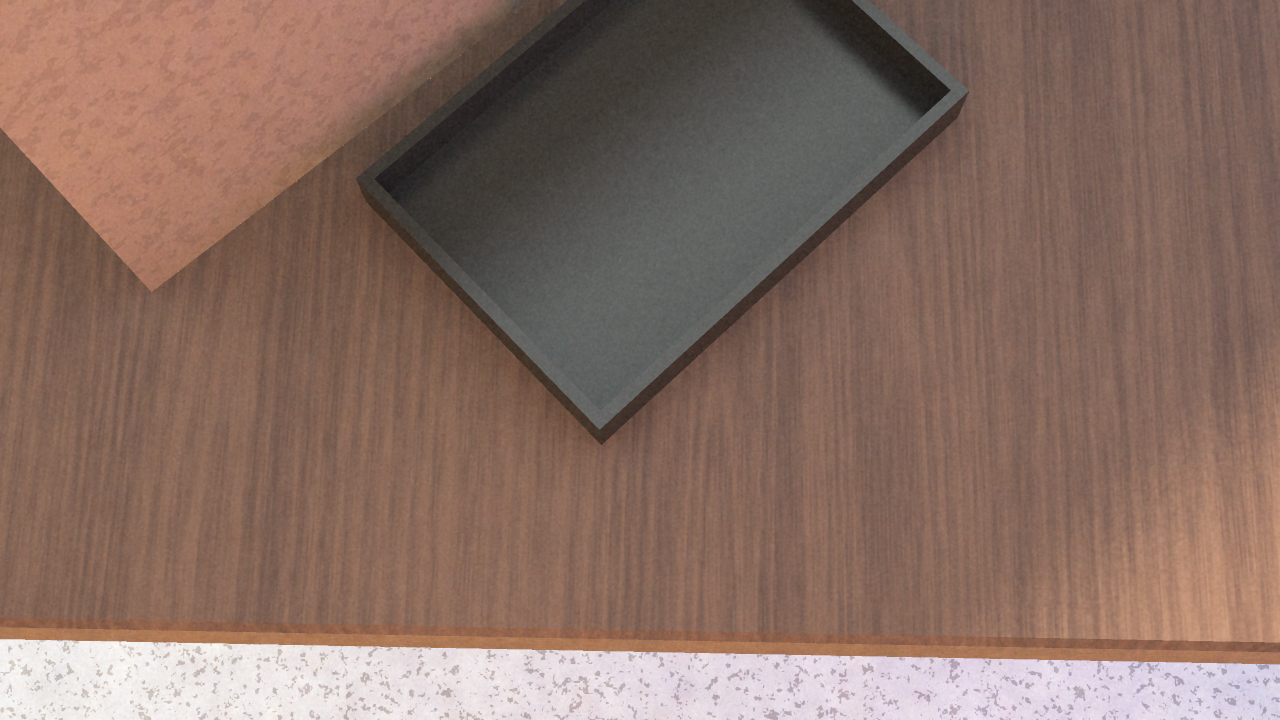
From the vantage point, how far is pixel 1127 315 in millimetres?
386

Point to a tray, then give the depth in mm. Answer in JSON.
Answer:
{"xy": [654, 176], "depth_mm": 393}

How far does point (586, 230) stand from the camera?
38.9cm

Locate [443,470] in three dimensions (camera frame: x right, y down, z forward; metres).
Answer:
(-0.046, 0.026, 0.376)

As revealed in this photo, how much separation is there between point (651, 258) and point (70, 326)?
14.1 centimetres

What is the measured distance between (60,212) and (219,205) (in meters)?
0.046

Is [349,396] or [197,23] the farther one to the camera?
[349,396]

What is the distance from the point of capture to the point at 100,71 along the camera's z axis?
305 mm

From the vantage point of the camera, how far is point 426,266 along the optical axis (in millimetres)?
390

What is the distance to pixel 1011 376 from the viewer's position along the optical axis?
0.381m

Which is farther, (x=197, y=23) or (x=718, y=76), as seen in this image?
(x=718, y=76)

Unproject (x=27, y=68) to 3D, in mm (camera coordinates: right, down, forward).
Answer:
(-110, -53, 289)

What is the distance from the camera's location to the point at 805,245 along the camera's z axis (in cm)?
37.9

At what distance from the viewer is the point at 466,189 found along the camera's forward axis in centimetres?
39.2

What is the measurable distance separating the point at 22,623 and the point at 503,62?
0.172m

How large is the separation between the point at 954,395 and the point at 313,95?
165mm

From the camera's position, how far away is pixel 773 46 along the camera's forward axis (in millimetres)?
403

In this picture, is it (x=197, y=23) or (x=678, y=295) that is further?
(x=678, y=295)
